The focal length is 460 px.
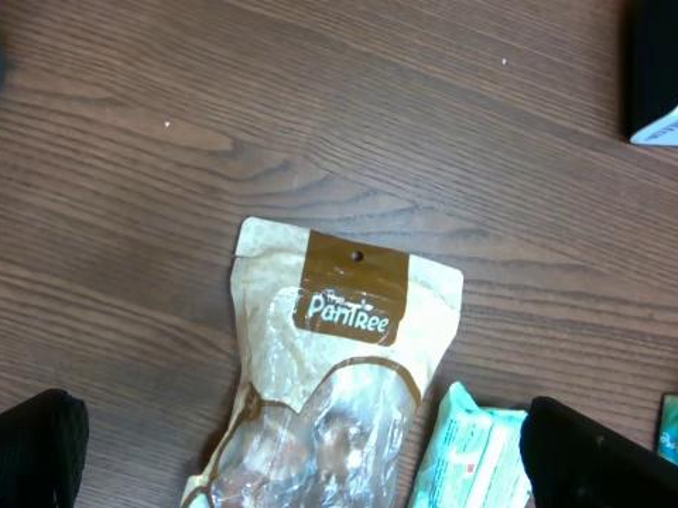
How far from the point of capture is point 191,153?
0.295 metres

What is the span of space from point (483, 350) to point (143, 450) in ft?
0.777

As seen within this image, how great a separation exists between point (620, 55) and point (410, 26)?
16.1 cm

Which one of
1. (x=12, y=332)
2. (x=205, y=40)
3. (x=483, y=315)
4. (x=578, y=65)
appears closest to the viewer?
(x=12, y=332)

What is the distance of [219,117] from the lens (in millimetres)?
299

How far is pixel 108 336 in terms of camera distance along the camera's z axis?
0.281m

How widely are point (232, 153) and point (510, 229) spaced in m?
0.200

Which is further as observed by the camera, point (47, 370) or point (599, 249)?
point (599, 249)

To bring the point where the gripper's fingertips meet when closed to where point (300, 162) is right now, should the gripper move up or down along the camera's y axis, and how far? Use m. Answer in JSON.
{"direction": "up", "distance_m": 0.095}

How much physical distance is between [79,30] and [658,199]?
42.4 centimetres

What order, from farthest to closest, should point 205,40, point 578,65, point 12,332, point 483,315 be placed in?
1. point 578,65
2. point 483,315
3. point 205,40
4. point 12,332

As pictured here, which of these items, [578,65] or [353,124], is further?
[578,65]

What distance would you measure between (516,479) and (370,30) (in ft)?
1.026

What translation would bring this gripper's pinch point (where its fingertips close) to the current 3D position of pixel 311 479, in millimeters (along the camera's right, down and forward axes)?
(-8, 100, 177)

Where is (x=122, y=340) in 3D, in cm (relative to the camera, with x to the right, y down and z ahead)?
(-13.9, 5.6, 28.2)

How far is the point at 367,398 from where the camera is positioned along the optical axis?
0.931ft

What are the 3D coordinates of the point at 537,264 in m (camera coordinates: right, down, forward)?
(0.139, 0.008, 0.337)

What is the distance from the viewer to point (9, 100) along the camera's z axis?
0.900 feet

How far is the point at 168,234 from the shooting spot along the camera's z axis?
11.42 inches

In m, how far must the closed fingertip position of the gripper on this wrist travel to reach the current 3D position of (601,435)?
0.055

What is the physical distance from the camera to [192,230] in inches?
11.53

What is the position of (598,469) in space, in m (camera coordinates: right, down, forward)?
(0.041, 0.034, 0.076)

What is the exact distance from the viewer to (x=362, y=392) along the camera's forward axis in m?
0.283

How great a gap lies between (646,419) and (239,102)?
36.6cm

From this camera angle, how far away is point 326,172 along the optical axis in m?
0.311

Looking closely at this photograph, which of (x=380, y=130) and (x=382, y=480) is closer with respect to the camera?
(x=382, y=480)

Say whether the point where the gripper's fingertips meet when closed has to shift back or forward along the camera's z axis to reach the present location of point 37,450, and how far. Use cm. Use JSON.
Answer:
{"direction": "back", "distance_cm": 1.7}
